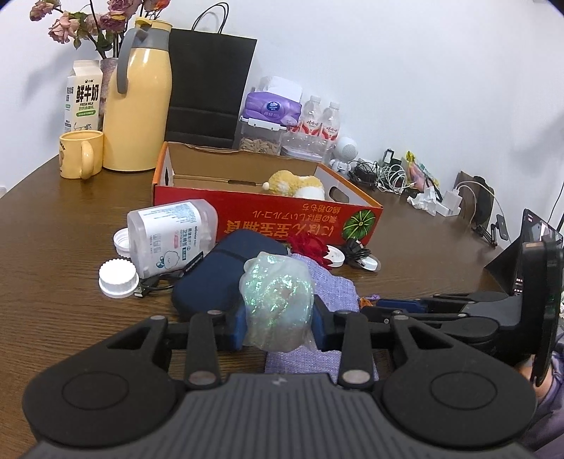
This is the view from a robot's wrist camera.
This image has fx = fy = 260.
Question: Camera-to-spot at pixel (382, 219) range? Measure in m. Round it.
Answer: About 0.57 m from the camera.

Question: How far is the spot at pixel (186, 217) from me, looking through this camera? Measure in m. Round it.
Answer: Looks like 0.23 m.

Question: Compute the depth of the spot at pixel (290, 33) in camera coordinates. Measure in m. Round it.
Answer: About 0.60 m.

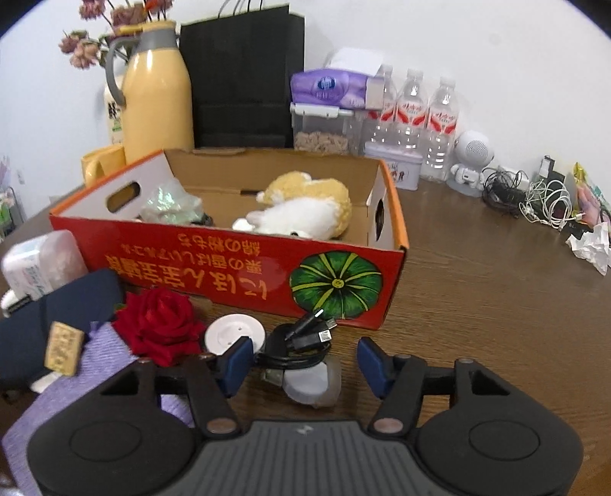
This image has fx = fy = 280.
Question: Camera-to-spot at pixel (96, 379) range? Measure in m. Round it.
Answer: About 0.13 m from the camera.

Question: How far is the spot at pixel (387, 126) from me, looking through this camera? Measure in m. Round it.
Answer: Looks like 0.48 m.

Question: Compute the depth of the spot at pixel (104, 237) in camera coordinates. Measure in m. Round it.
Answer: About 0.19 m.

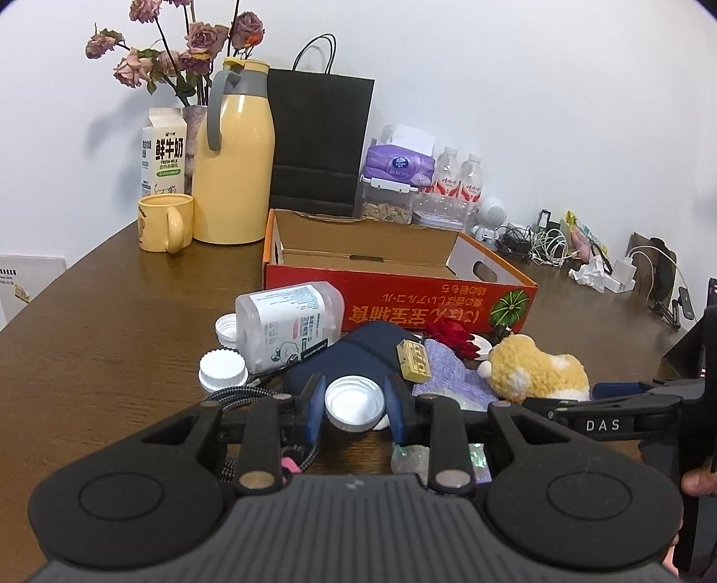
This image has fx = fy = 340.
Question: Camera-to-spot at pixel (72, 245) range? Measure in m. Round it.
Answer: About 0.69 m from the camera.

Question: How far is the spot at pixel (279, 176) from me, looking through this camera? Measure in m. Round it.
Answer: Looks like 0.63 m.

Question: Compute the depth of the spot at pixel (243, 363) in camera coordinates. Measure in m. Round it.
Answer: About 0.25 m.

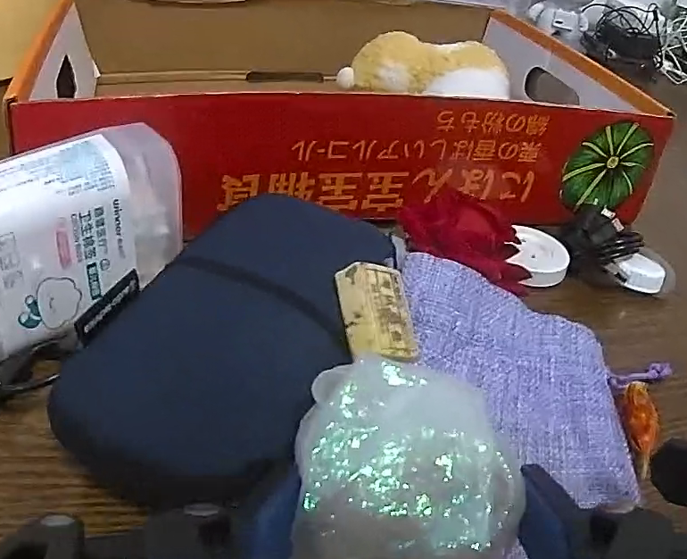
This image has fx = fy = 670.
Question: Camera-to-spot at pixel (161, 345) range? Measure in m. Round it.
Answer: About 0.18 m from the camera.

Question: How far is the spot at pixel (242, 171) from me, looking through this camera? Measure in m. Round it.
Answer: Looks like 0.28 m.

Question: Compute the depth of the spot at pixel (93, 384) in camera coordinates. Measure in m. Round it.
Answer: About 0.17 m.

